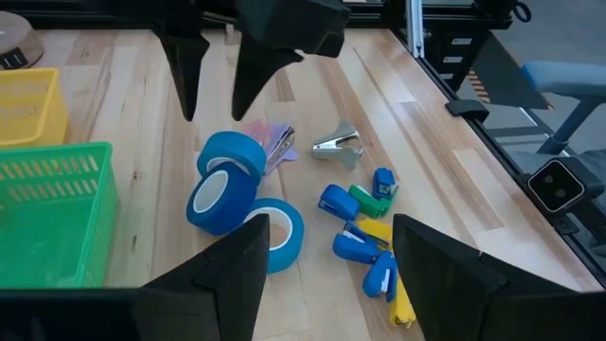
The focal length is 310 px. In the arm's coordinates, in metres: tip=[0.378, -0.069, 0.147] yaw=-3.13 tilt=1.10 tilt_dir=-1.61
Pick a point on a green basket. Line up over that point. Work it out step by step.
Green basket: at (58, 184)
Going straight down, the gripper lands: below the image
Offset right in the image ~ -0.223 m
Offset up in the image ~ 0.118 m
Image right, in the arm's axes = (cos(yaw), sin(yaw)) = (cos(-3.13), sin(-3.13)) = (-1.000, -0.012)
Image up, in the arm's axes = (-sin(yaw), cos(yaw)) = (0.012, -1.000)
Move = offset right * image right + offset up * image up = -0.223 * (-1.000, -0.012) + 0.118 * (0.012, -1.000) = (0.224, -0.115) m
Goal = tip + move = (0.378, -0.069) + (0.224, -0.115) = (0.602, -0.184) m
Distance to move = sqrt(0.224**2 + (-0.115)**2) = 0.252 m
Already lined up (within 0.02 m)? 0.252 >= 0.02, so no
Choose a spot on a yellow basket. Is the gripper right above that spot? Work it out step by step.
Yellow basket: at (32, 105)
Going straight down, the gripper lands: below the image
Offset right in the image ~ -0.296 m
Offset up in the image ~ 0.217 m
Image right, in the arm's axes = (cos(yaw), sin(yaw)) = (cos(-3.13), sin(-3.13)) = (-1.000, -0.012)
Image up, in the arm's axes = (-sin(yaw), cos(yaw)) = (0.012, -1.000)
Move = offset right * image right + offset up * image up = -0.296 * (-1.000, -0.012) + 0.217 * (0.012, -1.000) = (0.299, -0.213) m
Goal = tip + move = (0.378, -0.069) + (0.299, -0.213) = (0.677, -0.282) m
Distance to move = sqrt(0.299**2 + (-0.213)**2) = 0.367 m
Lined up (within 0.02 m)? 0.367 >= 0.02, so no
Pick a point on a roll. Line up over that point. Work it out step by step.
Roll: at (287, 227)
Going straight down, the gripper lands: below the image
Offset right in the image ~ -0.015 m
Offset up in the image ~ 0.088 m
Image right, in the arm's axes = (cos(yaw), sin(yaw)) = (cos(-3.13), sin(-3.13)) = (-1.000, -0.012)
Image up, in the arm's axes = (-sin(yaw), cos(yaw)) = (0.012, -1.000)
Move = offset right * image right + offset up * image up = -0.015 * (-1.000, -0.012) + 0.088 * (0.012, -1.000) = (0.016, -0.088) m
Goal = tip + move = (0.378, -0.069) + (0.016, -0.088) = (0.394, -0.157) m
Distance to move = sqrt(0.016**2 + (-0.088)**2) = 0.089 m
Already lined up (within 0.02 m)? 0.089 >= 0.02, so no
